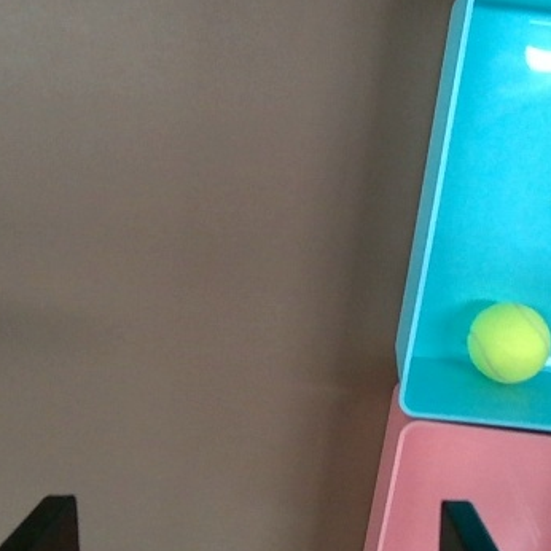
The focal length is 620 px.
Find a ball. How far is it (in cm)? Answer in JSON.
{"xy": [508, 338], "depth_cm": 49.1}
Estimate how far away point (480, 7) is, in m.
0.476
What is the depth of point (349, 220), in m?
0.522
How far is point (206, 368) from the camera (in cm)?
56.0
